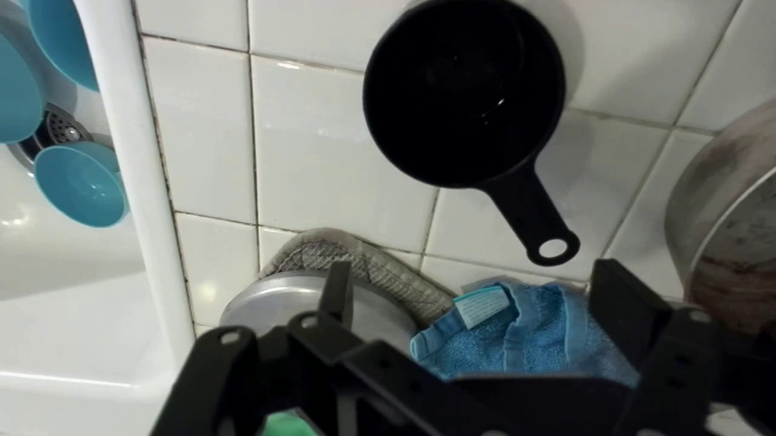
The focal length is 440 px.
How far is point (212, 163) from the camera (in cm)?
26.7
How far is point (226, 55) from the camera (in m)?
0.228
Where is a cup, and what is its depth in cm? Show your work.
Position in the image: (76, 165)
Endpoints: (69, 143), (90, 226)
Size in pixels = sqrt((90 - 69)^2 + (226 - 143)^2) = 86 px
True size: about 9.8 cm
Distance = focal length * true size / size in pixels = 440 * 9.8 / 86 = 50.1 cm
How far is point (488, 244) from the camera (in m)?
0.281
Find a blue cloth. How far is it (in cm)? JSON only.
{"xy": [540, 338], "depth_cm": 29.3}
